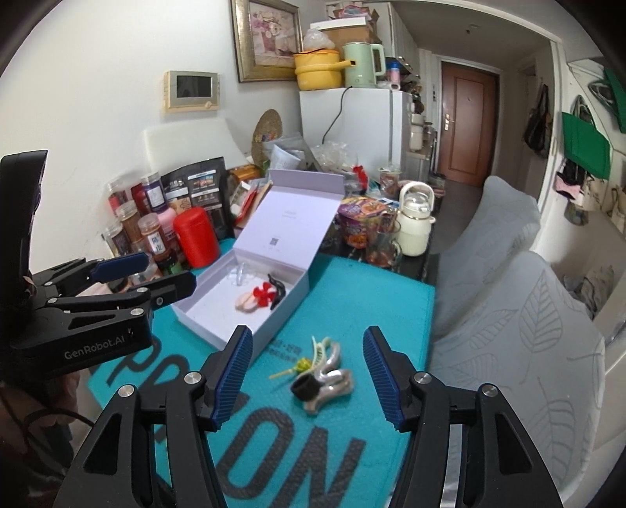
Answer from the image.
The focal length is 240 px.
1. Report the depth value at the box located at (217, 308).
approx. 510 mm
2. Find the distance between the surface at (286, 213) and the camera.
approx. 596 mm
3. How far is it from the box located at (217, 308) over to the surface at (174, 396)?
approx. 476 mm
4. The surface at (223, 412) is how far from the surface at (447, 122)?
approx. 4050 mm
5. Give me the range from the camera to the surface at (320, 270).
approx. 575 mm
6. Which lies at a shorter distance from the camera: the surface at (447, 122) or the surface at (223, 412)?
the surface at (223, 412)
